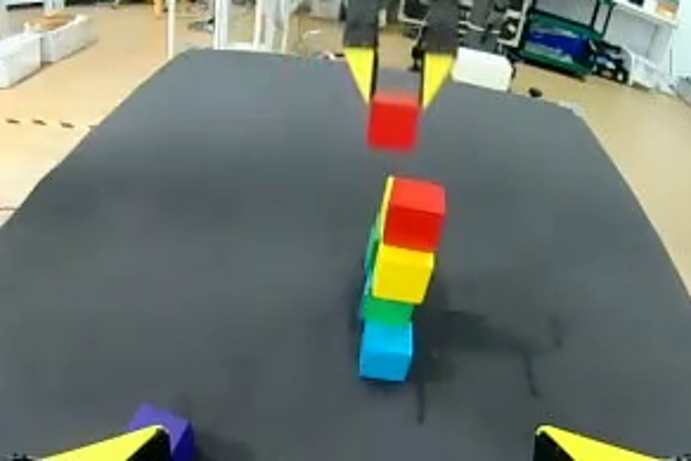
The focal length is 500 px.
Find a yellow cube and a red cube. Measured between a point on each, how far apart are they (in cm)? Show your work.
Yellow cube: pixel (405, 270), depth ≈ 28.8 cm
Red cube: pixel (394, 112), depth ≈ 29.4 cm
Gap across the image ≈ 9.6 cm
Depth gap = 29.4 − 28.8 = 0.6 cm
Total distance = √(gap across the image² + depth gap²) = √(9.6² + 0.6²) = 9.6 cm
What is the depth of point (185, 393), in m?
0.291
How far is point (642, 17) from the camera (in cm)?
388.6
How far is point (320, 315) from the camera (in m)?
0.360
